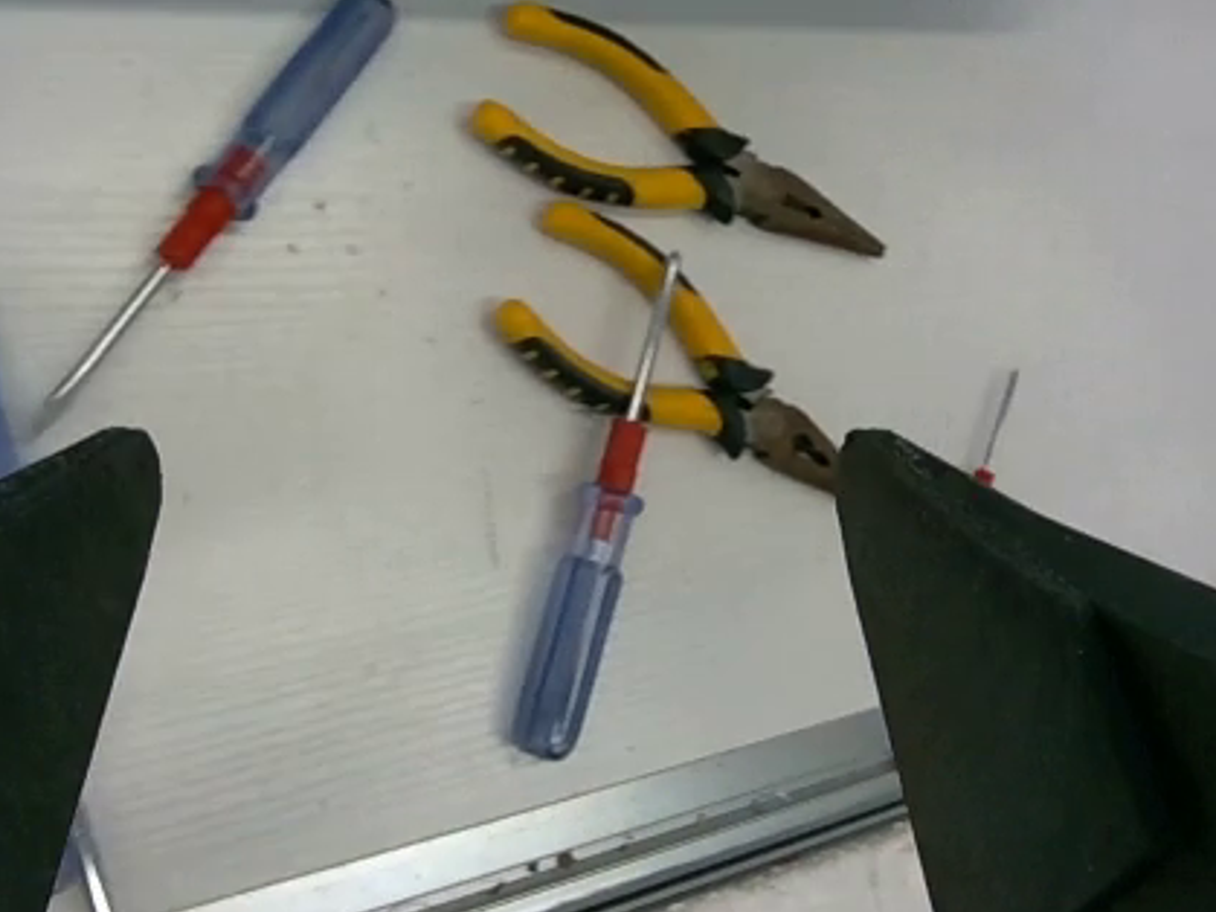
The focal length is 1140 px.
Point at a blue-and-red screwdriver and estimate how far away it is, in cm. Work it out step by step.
Location: (578, 611)
Edges: (537, 756), (679, 262)
Span in pixels = sqrt((679 - 537)**2 + (756 - 262)**2) = 514 px
True span ~ 15.6 cm
Distance from the camera = focal length * true span / span in pixels = 1140 * 15.6 / 514 = 34.6 cm
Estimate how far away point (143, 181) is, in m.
0.31
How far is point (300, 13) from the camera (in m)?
0.34
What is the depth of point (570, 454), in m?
0.36
